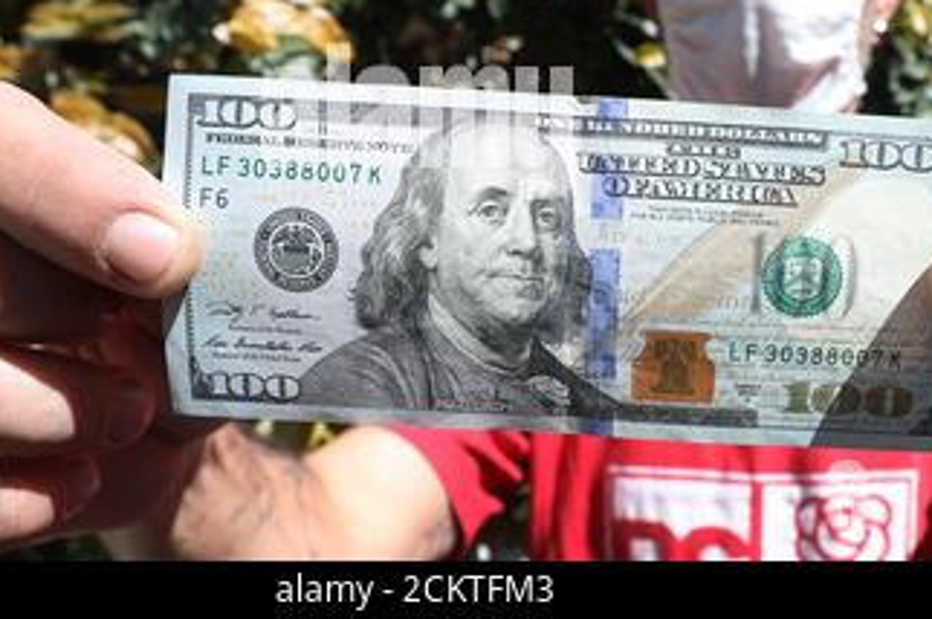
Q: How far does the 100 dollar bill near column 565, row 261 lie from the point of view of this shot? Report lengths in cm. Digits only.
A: 26.4
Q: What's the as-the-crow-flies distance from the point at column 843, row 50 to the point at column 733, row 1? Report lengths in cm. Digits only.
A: 3.6
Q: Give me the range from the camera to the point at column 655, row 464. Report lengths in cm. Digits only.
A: 37.6
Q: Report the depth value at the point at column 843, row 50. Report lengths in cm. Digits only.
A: 39.3
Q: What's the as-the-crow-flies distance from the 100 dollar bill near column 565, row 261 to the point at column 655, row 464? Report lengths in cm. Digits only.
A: 13.5
